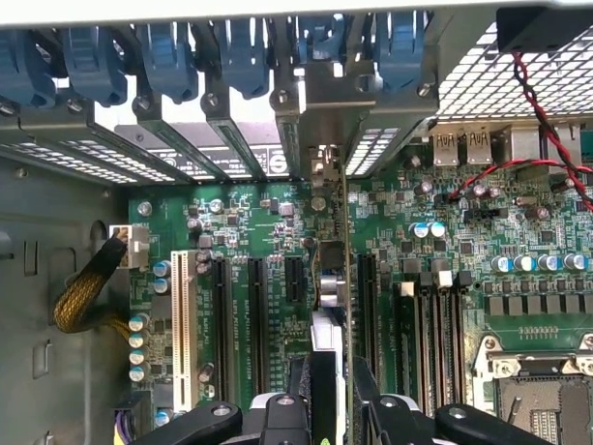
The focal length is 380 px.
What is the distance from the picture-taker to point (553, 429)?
0.675 ft

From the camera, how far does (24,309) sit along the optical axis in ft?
0.49

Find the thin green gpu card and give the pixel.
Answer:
(328, 340)

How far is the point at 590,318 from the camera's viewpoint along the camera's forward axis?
0.689 ft

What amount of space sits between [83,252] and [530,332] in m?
0.24

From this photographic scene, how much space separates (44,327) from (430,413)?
19.6 cm

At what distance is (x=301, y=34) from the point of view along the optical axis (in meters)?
0.10

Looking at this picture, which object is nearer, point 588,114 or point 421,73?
point 421,73

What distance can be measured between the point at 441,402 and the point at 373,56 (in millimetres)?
188

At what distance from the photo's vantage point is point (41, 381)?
0.15 m

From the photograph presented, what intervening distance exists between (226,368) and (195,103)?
0.15m

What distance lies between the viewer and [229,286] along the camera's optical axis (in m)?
0.22

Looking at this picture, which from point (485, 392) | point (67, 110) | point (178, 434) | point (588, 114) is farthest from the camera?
point (485, 392)

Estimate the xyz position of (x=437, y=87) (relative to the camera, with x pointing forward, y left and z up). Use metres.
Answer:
(0.110, -0.041, 0.039)

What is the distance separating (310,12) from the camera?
71 mm

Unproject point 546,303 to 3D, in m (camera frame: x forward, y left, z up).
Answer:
(0.207, -0.138, -0.045)

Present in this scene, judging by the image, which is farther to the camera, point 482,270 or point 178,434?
point 482,270

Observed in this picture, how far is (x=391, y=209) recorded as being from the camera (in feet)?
0.71
